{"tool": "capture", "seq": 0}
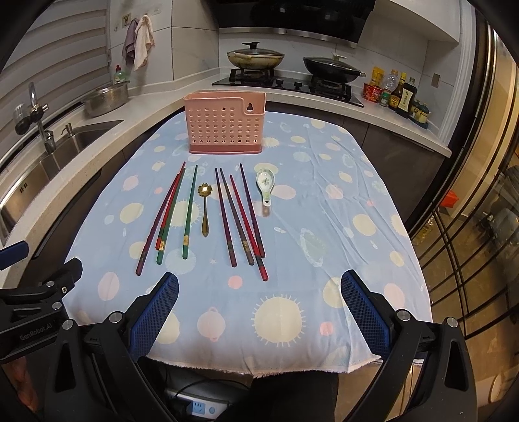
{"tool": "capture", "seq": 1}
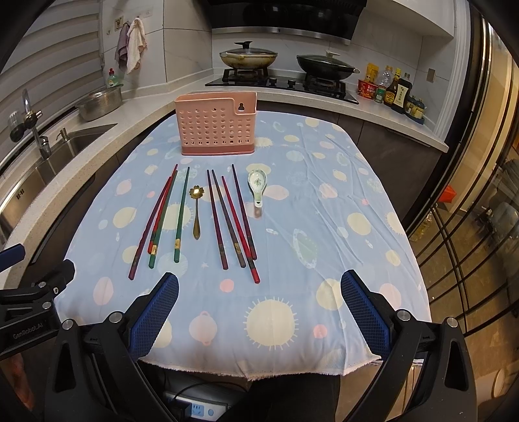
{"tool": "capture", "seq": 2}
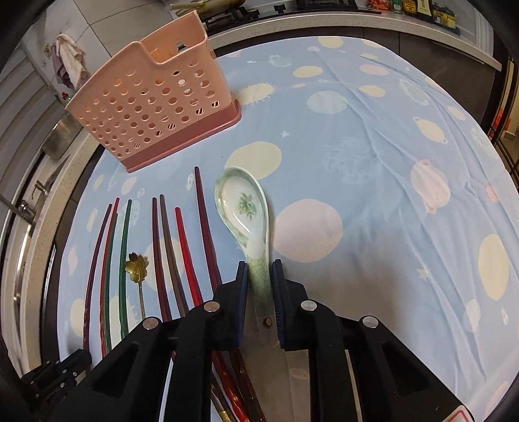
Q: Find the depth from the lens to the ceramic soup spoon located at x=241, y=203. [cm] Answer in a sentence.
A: The camera is 14.2 centimeters from the ceramic soup spoon located at x=241, y=203.
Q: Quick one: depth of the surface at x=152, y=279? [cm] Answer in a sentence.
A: I'd say 14.9 centimeters.
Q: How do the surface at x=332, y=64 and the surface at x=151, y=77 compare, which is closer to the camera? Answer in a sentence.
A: The surface at x=151, y=77 is the nearer one.
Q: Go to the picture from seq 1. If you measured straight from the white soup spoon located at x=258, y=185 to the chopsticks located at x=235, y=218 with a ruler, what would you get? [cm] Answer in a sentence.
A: The distance is about 9.6 centimeters.
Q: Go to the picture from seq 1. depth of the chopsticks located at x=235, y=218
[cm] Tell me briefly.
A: 33.3 centimeters, roughly.
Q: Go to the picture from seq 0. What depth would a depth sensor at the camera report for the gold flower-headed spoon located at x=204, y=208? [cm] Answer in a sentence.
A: It's about 34.7 centimeters away.
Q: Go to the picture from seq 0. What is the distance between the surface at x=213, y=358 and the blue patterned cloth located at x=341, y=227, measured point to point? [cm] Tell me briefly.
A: Roughly 28.9 centimeters.
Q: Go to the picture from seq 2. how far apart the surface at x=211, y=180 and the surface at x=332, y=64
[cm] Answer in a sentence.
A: They're about 26.7 centimeters apart.
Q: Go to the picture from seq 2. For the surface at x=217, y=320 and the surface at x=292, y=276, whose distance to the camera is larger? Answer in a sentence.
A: The farther one is the surface at x=292, y=276.
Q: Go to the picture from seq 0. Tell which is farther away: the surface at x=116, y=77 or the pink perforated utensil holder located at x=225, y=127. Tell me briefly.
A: The surface at x=116, y=77, I'd say.
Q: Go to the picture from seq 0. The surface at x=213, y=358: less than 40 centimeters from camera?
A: yes
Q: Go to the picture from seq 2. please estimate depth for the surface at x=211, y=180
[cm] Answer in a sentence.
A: It's about 17.9 centimeters away.
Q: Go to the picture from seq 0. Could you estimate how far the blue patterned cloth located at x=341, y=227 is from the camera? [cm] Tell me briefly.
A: Somewhere near 34.0 centimeters.
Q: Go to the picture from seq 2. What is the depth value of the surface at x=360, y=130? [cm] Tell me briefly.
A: About 15.7 centimeters.
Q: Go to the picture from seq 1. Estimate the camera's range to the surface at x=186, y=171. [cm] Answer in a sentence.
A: It's about 41.8 centimeters away.
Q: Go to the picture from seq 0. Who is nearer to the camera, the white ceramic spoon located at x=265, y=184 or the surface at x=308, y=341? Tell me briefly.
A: The surface at x=308, y=341, I think.
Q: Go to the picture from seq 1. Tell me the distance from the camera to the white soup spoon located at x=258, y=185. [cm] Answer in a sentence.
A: It's 39.3 centimeters away.
